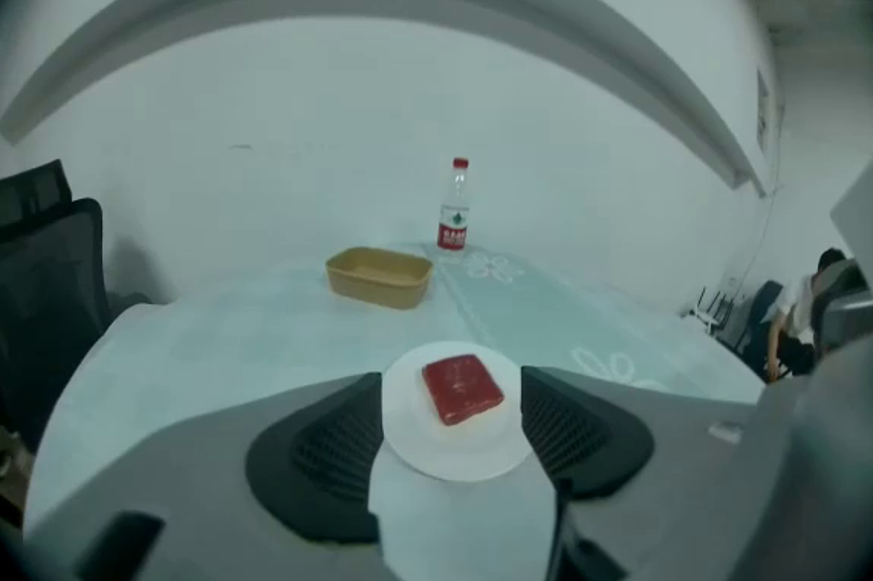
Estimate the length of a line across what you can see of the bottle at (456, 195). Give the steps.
Actual span ≈ 19.9 cm
Endpoints: (450, 248), (461, 158)
Apparent span = √((461 - 450)² + (248 - 158)²) = 91 px
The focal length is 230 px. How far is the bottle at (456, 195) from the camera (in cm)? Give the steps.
Distance from the camera = focal length · actual span / apparent span = 230 · 19.9 / 91 = 50.3 cm
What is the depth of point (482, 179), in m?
0.637
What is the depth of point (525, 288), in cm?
46.9
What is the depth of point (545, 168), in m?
0.656
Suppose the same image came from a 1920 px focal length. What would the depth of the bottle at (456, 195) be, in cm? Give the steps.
Distance from the camera = focal length · actual span / apparent span = 1920 · 19.9 / 91 = 419.9 cm
